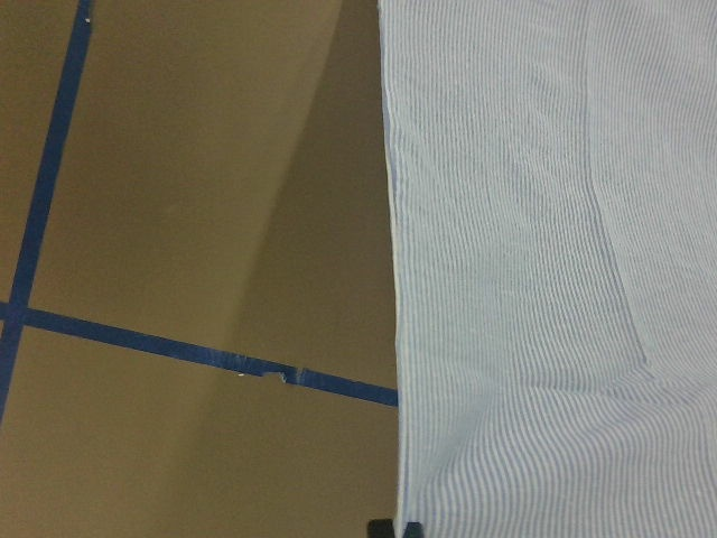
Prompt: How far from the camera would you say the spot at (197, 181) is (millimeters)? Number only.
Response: 290

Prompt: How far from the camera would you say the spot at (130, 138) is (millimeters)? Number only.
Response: 282

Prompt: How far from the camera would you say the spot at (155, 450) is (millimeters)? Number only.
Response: 278

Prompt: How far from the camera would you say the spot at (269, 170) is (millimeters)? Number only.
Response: 295

